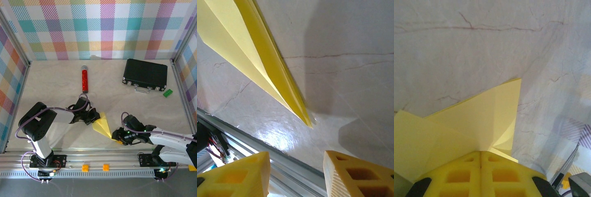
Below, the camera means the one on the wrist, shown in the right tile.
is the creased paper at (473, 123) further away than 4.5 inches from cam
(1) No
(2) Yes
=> 1
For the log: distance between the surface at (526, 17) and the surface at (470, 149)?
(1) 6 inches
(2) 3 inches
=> 2
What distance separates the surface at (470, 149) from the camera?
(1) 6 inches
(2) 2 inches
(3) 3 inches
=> 3
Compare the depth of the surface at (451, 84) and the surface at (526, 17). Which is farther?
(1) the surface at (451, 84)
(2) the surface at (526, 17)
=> 2
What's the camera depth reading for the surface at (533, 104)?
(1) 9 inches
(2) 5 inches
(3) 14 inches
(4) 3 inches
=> 2
